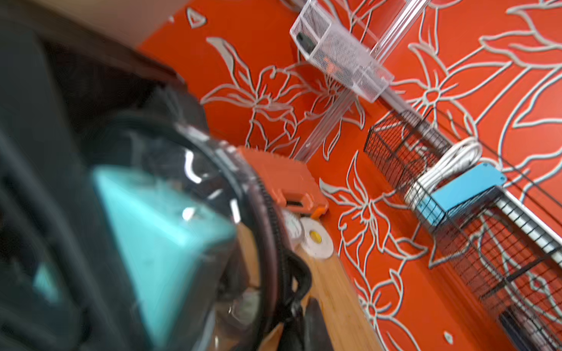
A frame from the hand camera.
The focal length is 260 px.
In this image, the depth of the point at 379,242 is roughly 0.670 metres.
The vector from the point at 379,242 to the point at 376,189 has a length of 0.136 metres.
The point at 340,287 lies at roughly 0.639 metres from the camera.
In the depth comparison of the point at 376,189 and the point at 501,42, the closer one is the point at 501,42.
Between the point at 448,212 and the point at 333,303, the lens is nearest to the point at 448,212.
